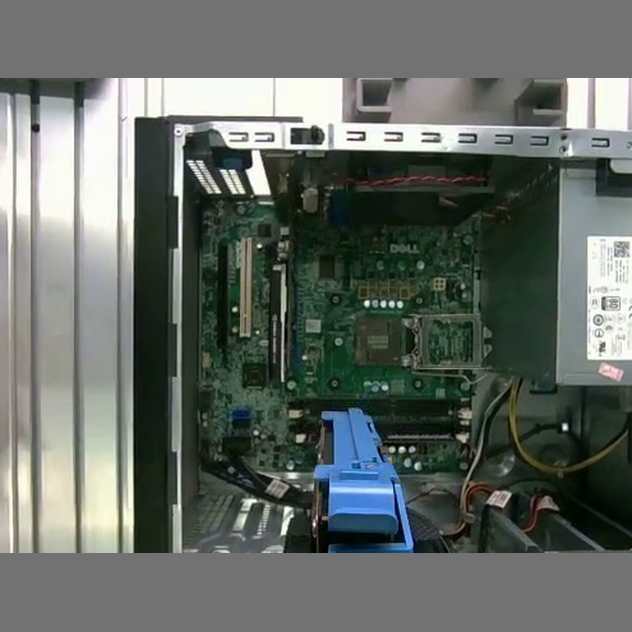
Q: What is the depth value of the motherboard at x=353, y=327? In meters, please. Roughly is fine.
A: ~0.45 m
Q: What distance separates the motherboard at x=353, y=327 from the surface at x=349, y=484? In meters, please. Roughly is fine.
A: ~0.32 m
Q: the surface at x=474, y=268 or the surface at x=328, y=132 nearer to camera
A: The surface at x=328, y=132
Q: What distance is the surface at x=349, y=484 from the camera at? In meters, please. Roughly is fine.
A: ~0.14 m
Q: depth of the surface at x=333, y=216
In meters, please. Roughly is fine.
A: ~0.44 m
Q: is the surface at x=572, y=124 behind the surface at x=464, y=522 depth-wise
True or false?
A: True
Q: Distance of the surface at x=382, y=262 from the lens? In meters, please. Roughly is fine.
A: ~0.45 m
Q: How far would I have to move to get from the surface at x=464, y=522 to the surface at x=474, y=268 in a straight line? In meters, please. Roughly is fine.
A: ~0.22 m
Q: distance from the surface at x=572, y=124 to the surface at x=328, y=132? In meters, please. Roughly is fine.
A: ~0.31 m
